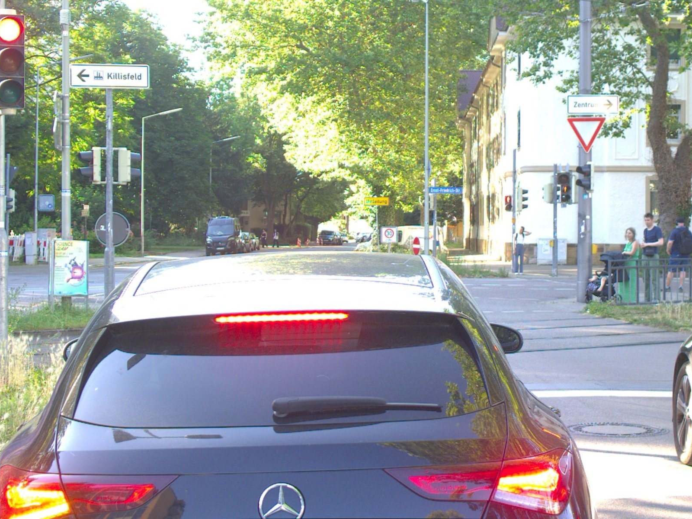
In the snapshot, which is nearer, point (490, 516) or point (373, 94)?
point (490, 516)

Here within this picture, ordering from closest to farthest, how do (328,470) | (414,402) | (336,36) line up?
(328,470), (414,402), (336,36)

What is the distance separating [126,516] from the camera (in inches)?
145

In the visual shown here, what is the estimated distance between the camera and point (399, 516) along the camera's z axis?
3.58 meters

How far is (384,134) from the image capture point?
6493 cm

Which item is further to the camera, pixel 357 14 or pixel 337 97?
pixel 337 97

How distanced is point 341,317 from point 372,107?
203 feet

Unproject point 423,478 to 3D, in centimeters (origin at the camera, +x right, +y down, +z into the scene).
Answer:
(19, 55, 374)

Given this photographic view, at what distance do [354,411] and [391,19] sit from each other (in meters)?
59.9

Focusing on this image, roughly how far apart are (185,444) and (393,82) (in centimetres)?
5861

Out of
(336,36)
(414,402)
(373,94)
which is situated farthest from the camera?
(373,94)

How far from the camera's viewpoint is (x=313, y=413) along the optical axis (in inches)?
150

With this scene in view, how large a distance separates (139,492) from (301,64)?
202 feet

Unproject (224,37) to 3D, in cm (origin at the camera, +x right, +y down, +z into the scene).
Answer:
(-556, -1006, 6767)

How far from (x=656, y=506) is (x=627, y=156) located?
51.2 m

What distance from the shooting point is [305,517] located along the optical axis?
3.54m

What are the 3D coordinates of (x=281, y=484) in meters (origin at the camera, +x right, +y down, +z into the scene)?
(-0.16, 0.54, 3.61)

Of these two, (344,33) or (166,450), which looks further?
(344,33)

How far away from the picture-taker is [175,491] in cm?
361

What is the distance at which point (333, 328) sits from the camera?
13.3 ft

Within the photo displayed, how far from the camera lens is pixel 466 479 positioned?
11.9 ft

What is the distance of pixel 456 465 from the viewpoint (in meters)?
3.71

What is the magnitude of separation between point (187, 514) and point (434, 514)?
63 cm
